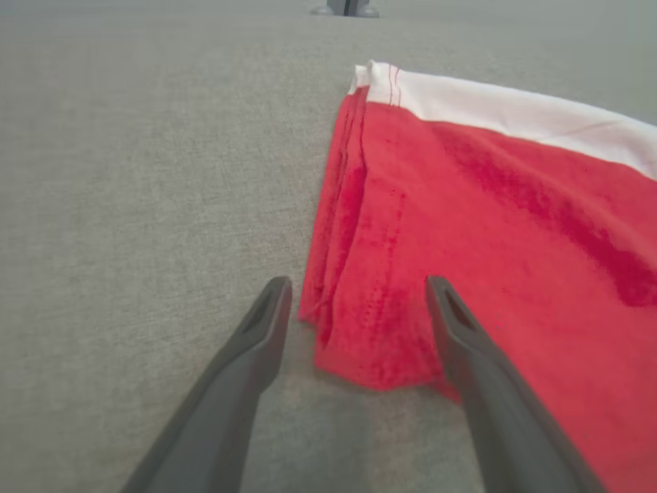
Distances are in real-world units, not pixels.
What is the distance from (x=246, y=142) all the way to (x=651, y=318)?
187 millimetres

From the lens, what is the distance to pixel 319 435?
0.329 ft

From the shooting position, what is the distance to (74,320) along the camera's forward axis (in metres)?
0.110

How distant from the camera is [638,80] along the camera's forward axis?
27.1 centimetres

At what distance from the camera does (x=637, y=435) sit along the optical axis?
96mm

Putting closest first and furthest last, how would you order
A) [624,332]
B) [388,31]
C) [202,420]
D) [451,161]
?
1. [202,420]
2. [624,332]
3. [451,161]
4. [388,31]

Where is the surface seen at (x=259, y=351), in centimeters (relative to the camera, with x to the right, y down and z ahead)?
(-1.6, 2.4, 7.8)

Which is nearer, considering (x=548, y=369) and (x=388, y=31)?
(x=548, y=369)

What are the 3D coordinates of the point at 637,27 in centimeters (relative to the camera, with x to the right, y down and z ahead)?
(66.1, -47.5, 64.3)

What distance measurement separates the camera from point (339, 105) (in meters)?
0.182

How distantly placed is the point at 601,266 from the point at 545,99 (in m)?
0.091

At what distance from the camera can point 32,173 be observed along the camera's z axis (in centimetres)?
13.8

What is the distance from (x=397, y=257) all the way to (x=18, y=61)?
210 millimetres

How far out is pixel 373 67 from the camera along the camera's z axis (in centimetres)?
17.0

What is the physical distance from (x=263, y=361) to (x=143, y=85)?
0.160m

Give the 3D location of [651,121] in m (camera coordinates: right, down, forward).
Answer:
(0.246, -0.097, 0.228)

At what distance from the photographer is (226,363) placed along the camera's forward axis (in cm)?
7.5

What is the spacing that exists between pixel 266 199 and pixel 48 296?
79 mm

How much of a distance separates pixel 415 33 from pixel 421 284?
0.711ft

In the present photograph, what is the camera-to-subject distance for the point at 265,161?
15.3cm

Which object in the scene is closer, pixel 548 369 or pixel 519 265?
pixel 548 369

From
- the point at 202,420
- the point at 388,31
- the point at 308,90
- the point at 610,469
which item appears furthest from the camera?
the point at 388,31
